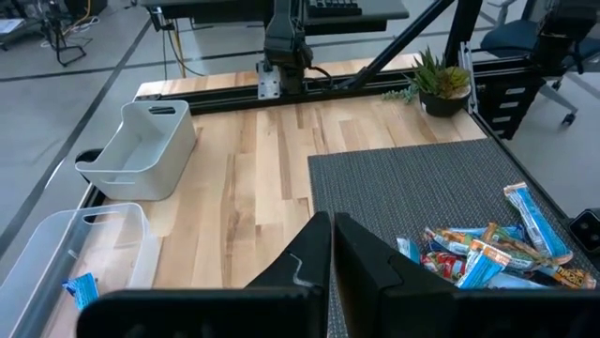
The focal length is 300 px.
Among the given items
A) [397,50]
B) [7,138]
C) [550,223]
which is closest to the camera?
[550,223]

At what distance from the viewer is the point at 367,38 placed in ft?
8.90

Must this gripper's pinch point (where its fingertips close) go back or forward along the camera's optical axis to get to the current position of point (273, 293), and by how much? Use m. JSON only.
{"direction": "back", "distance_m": 0.074}

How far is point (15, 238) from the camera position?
1.52 m

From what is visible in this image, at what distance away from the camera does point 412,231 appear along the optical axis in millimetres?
451

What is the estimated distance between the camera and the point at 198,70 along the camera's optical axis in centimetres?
260.3

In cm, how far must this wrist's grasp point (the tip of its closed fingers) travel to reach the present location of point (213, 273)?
36.5

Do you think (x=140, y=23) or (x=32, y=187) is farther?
(x=140, y=23)

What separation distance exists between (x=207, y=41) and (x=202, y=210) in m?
2.96

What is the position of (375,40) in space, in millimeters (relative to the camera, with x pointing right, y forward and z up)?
(641, 2654, 1149)

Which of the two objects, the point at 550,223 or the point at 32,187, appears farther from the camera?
the point at 32,187

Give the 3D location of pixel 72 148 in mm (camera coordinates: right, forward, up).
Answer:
(-1517, 1984, 152)

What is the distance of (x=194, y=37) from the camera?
10.252ft

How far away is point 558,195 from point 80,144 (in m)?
2.80

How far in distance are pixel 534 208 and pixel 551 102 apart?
2.06 m

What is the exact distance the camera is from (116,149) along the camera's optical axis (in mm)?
573

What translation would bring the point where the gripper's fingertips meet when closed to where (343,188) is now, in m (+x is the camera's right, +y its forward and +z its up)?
(0.060, 0.409, -0.009)

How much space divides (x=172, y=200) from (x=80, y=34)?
12.859 ft

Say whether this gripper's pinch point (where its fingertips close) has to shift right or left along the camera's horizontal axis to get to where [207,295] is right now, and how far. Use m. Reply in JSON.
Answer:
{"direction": "left", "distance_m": 0.021}

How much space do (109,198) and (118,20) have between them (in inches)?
156.84

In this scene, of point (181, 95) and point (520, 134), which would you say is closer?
point (181, 95)

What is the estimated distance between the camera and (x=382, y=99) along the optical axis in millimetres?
692

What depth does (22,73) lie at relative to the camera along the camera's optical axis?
108.44 inches

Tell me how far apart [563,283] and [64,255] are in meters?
0.67

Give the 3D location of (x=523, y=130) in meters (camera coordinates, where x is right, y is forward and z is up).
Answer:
(1.323, 1.799, 0.245)

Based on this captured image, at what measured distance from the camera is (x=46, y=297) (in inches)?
15.73

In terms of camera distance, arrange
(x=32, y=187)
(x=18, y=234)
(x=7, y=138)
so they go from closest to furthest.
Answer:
(x=18, y=234) < (x=32, y=187) < (x=7, y=138)
